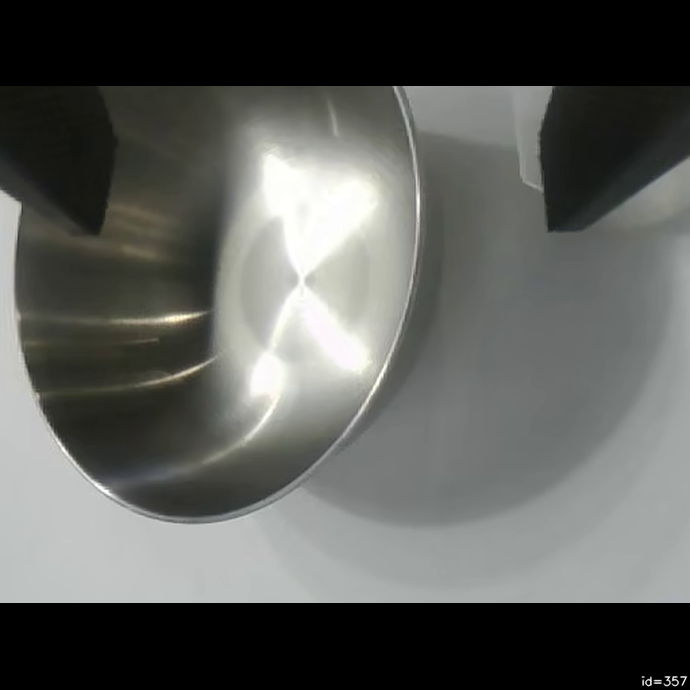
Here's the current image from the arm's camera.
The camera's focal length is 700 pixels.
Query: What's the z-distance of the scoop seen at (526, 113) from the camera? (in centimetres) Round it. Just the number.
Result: 31
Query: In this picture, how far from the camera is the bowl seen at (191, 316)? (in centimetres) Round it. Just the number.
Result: 37
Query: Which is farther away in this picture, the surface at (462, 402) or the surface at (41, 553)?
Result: surface at (41, 553)
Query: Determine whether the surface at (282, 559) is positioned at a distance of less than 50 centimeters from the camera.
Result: yes
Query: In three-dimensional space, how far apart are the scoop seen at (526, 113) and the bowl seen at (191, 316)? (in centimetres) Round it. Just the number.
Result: 19
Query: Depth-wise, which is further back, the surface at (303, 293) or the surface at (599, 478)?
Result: surface at (303, 293)
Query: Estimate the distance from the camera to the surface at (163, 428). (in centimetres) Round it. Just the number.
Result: 33
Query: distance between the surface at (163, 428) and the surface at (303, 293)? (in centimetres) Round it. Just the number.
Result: 10
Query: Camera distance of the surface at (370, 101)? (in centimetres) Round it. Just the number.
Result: 30
